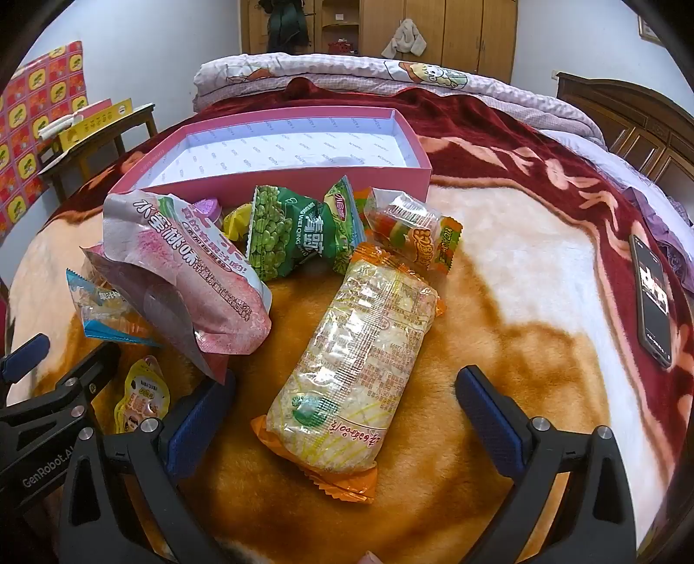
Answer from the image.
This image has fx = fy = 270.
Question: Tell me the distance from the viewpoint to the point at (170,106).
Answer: The camera is separated from the point at (170,106) by 1.346 metres.

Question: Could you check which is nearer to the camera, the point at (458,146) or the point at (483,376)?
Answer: Comparing how far the point at (458,146) and the point at (483,376) are from the camera, the nearer is the point at (483,376).

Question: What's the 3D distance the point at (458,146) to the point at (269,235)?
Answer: From the point at (458,146) to the point at (269,235) it is 0.261 metres.

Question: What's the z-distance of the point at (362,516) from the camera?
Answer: The z-distance from the camera to the point at (362,516) is 0.071 metres.

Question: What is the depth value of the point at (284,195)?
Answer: The point at (284,195) is at a depth of 0.139 metres.

